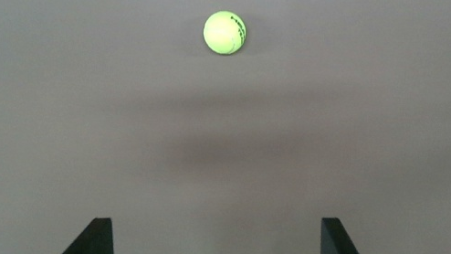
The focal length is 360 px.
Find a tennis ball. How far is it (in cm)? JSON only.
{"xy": [224, 31], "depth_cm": 53.3}
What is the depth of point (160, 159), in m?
0.634
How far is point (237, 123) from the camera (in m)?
0.619
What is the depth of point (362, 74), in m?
0.601
